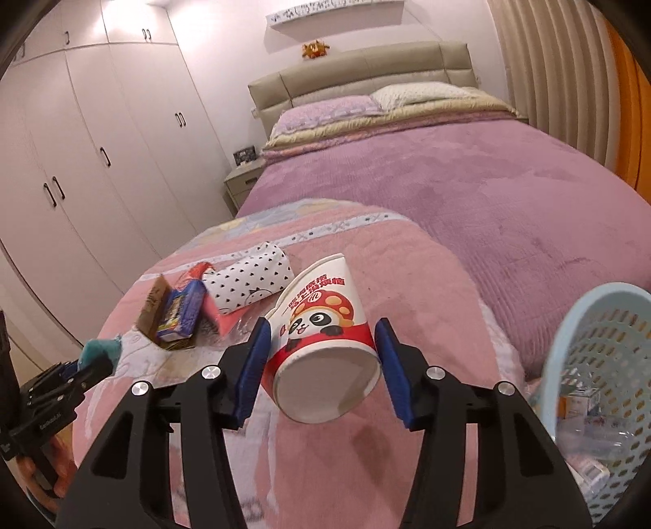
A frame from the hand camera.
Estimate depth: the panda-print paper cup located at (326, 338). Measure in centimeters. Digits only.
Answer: 10.0
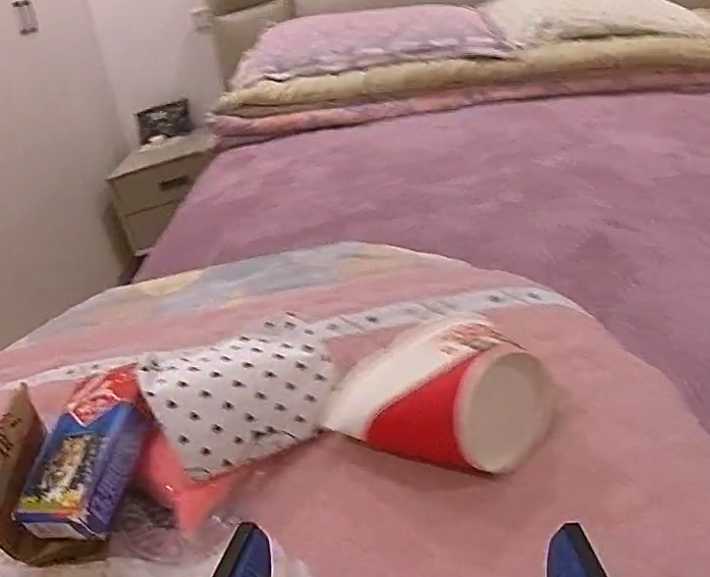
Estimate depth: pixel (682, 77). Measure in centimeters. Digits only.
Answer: 138.1
